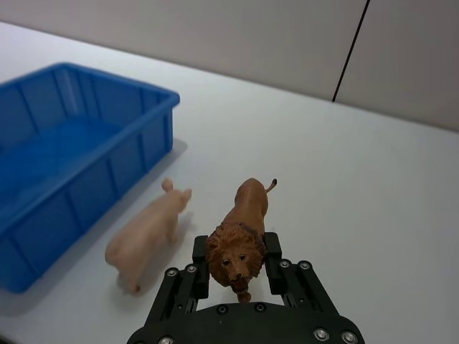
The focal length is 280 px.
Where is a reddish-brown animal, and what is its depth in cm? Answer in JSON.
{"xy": [243, 229], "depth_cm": 15.9}
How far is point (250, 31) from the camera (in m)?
0.49
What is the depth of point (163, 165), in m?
0.34
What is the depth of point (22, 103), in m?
0.32
